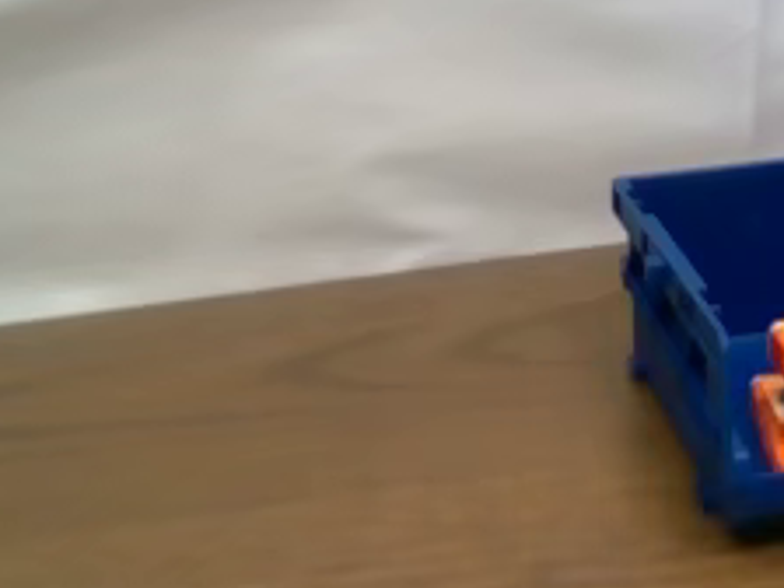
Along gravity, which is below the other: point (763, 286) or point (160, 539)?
point (160, 539)

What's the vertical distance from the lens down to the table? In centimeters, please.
roughly 24.9 centimetres

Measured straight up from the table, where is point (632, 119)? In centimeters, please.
roughly 6.9 centimetres

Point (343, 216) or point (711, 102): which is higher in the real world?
point (711, 102)

